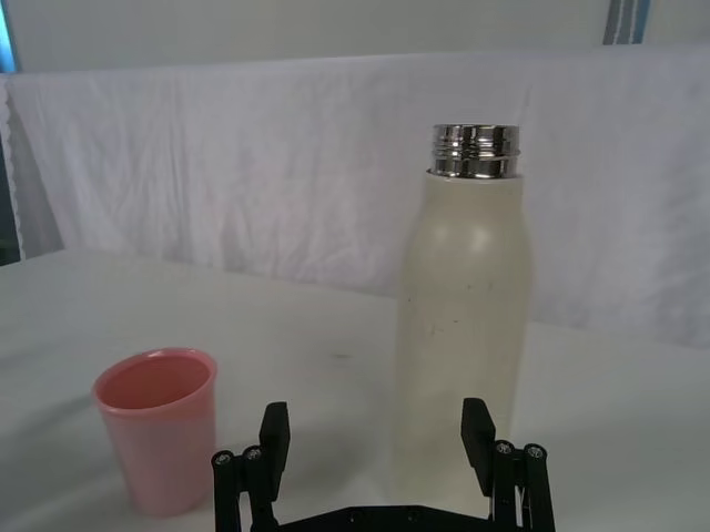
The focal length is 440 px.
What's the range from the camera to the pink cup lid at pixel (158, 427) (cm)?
~23.3cm
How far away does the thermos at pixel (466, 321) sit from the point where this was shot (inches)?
~8.1in
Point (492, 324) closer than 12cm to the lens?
no
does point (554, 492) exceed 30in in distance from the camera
no
